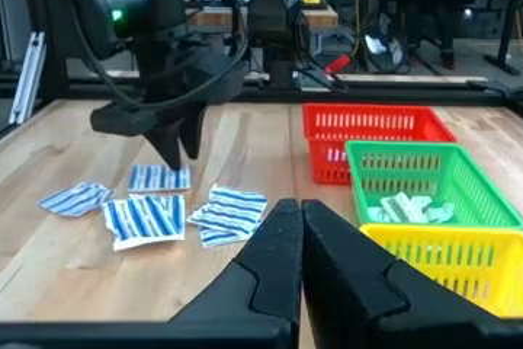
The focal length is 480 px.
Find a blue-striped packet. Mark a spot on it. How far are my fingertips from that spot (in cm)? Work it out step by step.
Where the fingertips would meet: at (311, 224), depth ≈ 10.9 cm
Blue-striped packet: at (82, 198), depth ≈ 46.2 cm
Forward = object depth - fingertip depth = 46.2 - 10.9 = 35.3 cm
Right of the fingertips ≈ -18.9 cm
Down from the fingertips ≈ 3.5 cm
Straight-line distance = √(forward² + right² + down²) = √(35.3² + (-18.9)² + 3.5²) = 40.2 cm
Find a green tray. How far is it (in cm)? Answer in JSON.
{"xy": [420, 169], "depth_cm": 46.3}
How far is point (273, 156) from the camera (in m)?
0.569
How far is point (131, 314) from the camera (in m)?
0.323
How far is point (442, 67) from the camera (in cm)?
415.2
